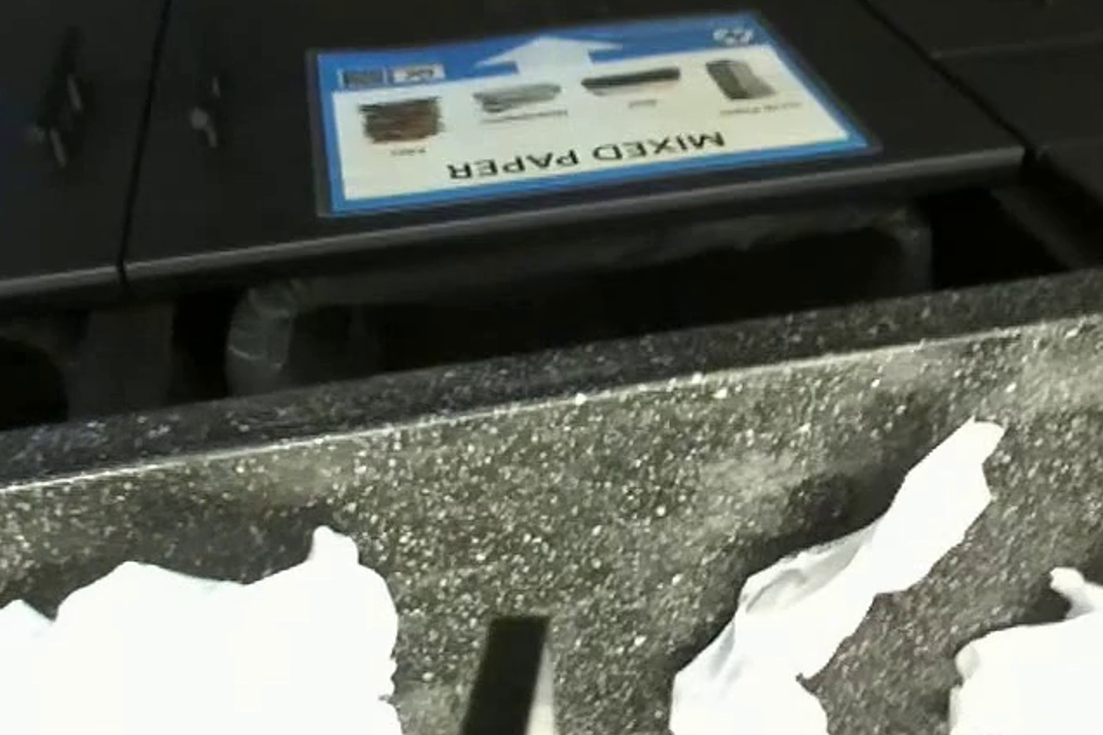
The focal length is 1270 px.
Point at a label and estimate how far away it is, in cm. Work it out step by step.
Location: (585, 106)
Opposite edges: (324, 134), (816, 85)
Size in pixels = sqrt((816 - 324)^2 + (134 - 85)^2) = 494 px
True size ≈ 27.7 cm
Distance from the camera = focal length * true size / size in pixels = 1270 * 27.7 / 494 = 71.2 cm
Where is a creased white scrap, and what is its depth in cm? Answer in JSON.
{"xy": [1070, 682], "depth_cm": 60.8}
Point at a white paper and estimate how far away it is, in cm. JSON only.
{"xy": [200, 687], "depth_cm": 49.7}
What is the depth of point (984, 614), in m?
0.60
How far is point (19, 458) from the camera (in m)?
0.45
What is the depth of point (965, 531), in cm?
53.2
